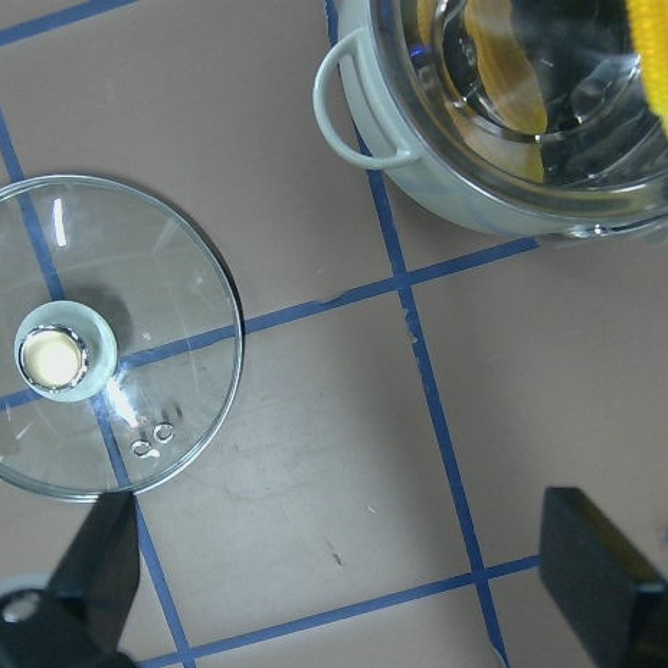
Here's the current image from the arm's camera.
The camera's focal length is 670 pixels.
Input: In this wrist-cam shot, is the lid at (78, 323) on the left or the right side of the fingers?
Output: left
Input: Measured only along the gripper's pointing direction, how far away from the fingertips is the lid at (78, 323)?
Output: ~29 centimetres
